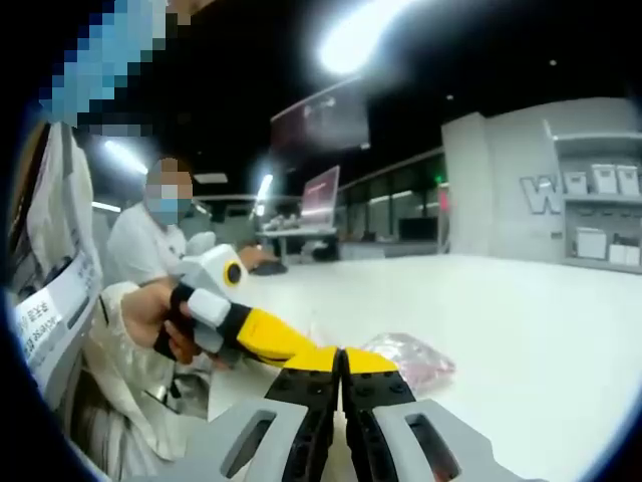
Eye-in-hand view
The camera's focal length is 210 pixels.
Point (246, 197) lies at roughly 407cm from the camera.
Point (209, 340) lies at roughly 13cm from the camera.
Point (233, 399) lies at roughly 11cm from the camera.
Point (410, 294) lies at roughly 38cm from the camera.
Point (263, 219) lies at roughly 423cm from the camera.
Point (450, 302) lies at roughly 32cm from the camera.
